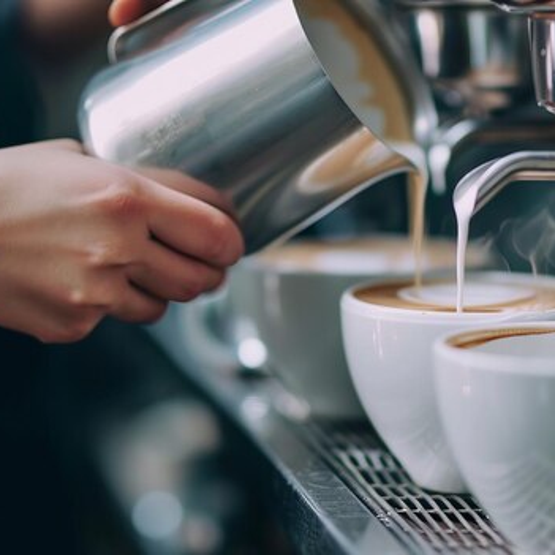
Depth reading at the portafilter spout at <538, 171>? (Unit: cm) Number only. -> 65.1
Depth reading at the second white cup at <408, 351>? (Unit: cm) Number only. -> 66.1
Depth reading at the white ceramic cup at <313, 313>? (Unit: cm) Number only. -> 81.4
Depth reading at the spot at pixel <162, 83>? (Unit: cm) Number only. -> 71.1
Depth reading at the spot at pixel <256, 29>? (Unit: cm) Number only. -> 69.4
